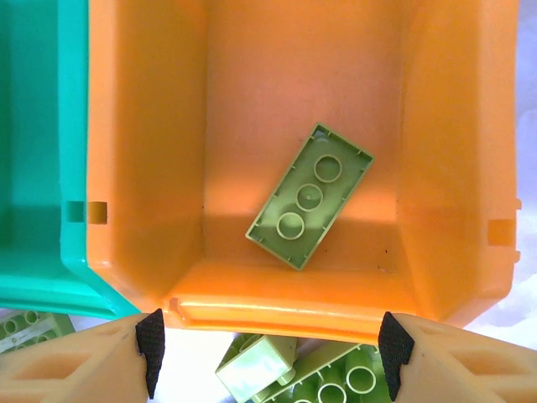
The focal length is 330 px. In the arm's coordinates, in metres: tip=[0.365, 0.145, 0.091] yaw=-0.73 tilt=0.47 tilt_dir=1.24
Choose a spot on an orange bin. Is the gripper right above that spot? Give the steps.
Orange bin: at (277, 302)
Where the gripper would land: (290, 288)
Error right in the picture ≈ -0.004 m
Error up in the picture ≈ -0.004 m
Picture right, in the arm's axes = (cos(yaw), sin(yaw)) = (cos(-0.73), sin(-0.73)) = (0.745, -0.667)
Picture up, in the arm's axes = (-sin(yaw), cos(yaw)) = (0.667, 0.745)
Move = error right * picture right + error up * picture up = -0.004 * (0.745, -0.667) + (-0.004) * (0.667, 0.745) = (-0.006, 0.000) m
Target = tip + move = (0.365, 0.145) + (-0.006, 0.000) = (0.359, 0.145) m
Distance to move = sqrt((-0.006)^2 + 0.000^2) = 0.006 m
Lined up (within 0.02 m)? 0.006 < 0.02, so yes
